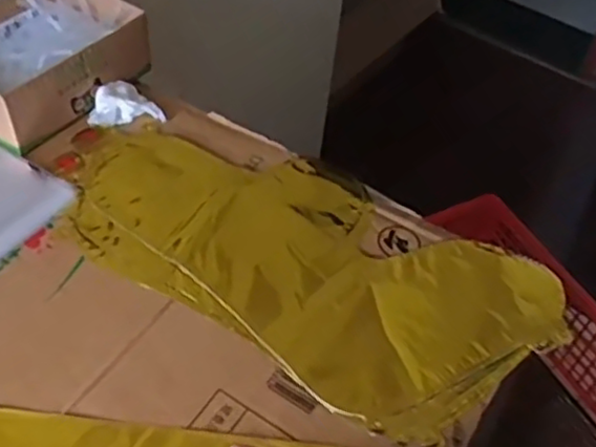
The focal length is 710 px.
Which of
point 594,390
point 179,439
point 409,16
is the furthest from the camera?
point 409,16

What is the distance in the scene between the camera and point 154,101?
28.43 inches

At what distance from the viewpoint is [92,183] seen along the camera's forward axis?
0.65m

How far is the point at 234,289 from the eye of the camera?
56.9 cm

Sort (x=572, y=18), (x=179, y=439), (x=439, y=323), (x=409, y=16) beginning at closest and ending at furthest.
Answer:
(x=179, y=439)
(x=439, y=323)
(x=409, y=16)
(x=572, y=18)

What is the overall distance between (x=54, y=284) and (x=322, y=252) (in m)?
0.22

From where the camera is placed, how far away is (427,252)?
2.042 ft

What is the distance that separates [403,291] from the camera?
0.59 metres

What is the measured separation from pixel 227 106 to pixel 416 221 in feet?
3.26

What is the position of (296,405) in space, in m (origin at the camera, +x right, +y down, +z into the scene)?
(-0.001, 0.134, 0.517)

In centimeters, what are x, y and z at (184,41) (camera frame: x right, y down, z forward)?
(-24.3, -38.9, 150.5)

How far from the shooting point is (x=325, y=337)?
1.814ft

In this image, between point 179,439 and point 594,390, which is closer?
point 179,439

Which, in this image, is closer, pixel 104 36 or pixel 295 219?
pixel 295 219

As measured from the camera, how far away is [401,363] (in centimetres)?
54.5

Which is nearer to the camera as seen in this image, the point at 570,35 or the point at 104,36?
the point at 104,36

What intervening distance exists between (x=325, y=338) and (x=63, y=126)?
33.4 centimetres

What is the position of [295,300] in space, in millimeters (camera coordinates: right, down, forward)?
(-2, 62, 568)

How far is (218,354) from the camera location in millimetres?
537

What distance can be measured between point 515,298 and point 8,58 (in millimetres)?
522

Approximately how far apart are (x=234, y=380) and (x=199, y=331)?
50 mm

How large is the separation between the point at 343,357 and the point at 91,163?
0.992 feet

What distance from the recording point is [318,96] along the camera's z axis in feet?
5.12
